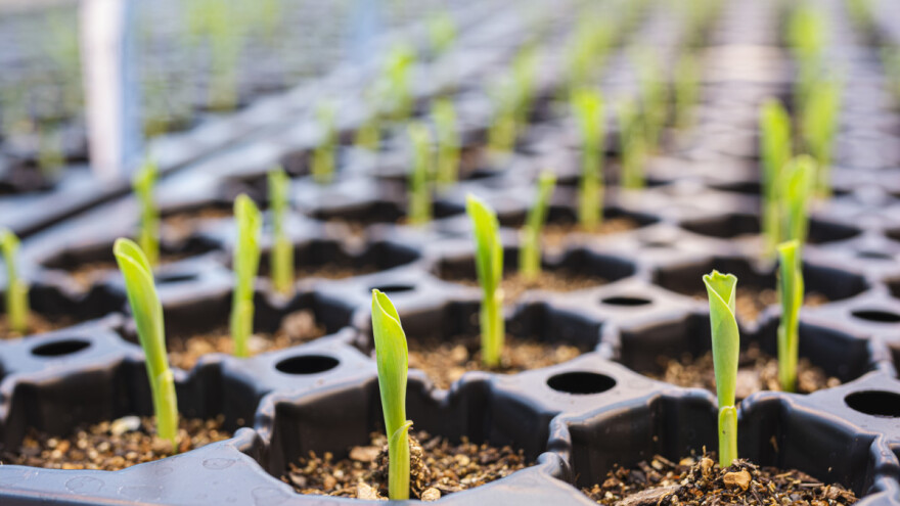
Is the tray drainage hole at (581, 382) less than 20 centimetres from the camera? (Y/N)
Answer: N
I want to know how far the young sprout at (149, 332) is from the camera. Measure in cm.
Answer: 22.0 centimetres.
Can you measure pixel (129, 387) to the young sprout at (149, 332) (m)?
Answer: 0.032 metres or so.
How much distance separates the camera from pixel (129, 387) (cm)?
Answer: Looks like 24.9 centimetres.
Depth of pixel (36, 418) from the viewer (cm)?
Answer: The depth is 23.8 centimetres.
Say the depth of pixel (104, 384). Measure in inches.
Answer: About 9.7 inches from the camera.
